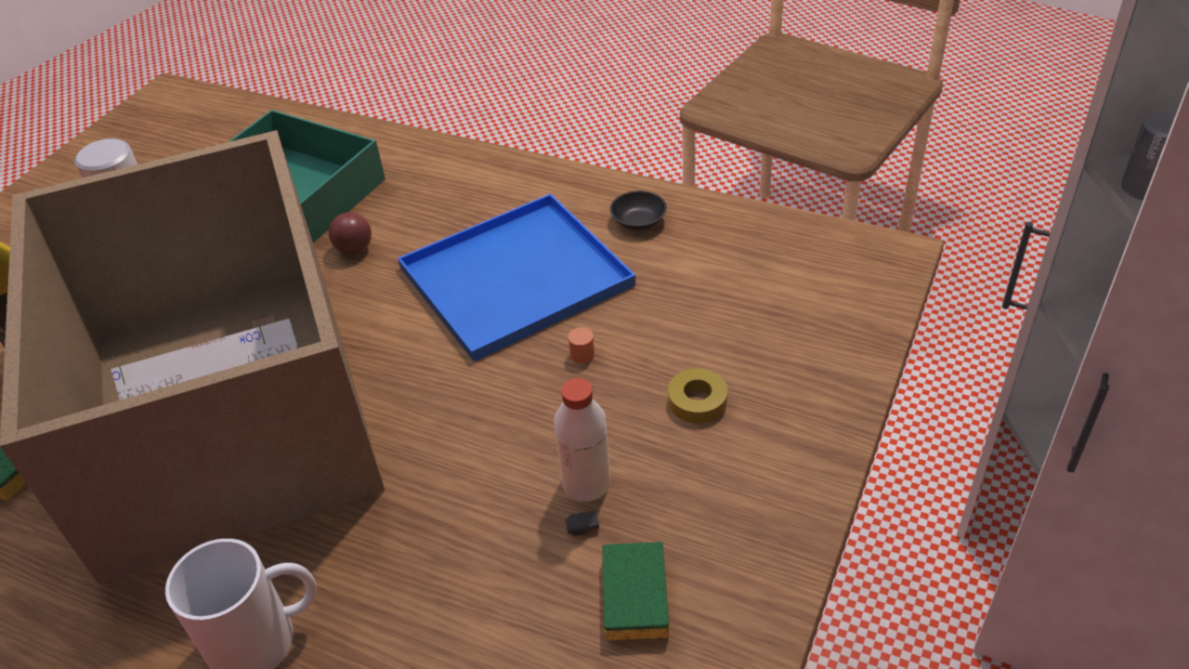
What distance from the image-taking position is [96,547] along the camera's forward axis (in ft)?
3.399

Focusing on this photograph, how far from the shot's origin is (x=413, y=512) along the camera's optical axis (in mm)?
1110

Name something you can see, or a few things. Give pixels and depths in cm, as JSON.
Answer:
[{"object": "bottle", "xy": [581, 442], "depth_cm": 104.0}]

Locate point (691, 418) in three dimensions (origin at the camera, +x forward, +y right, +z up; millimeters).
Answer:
(1171, 108, -94)

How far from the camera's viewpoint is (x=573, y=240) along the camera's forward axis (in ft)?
4.642

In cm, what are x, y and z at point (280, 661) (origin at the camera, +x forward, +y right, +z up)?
(99.4, -29.7, -31.0)

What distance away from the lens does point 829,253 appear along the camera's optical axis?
53.89 inches

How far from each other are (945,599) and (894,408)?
1.496 feet

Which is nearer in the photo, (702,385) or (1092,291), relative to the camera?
(702,385)

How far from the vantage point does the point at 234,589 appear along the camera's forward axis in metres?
1.013

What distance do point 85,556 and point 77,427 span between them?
0.177m

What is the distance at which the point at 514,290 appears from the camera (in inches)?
53.12

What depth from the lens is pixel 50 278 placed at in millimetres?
1187

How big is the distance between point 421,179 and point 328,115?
255 millimetres

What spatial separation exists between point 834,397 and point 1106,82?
20.86 inches

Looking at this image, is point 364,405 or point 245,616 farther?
point 364,405

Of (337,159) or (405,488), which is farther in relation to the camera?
(337,159)

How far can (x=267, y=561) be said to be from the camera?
42.39 inches
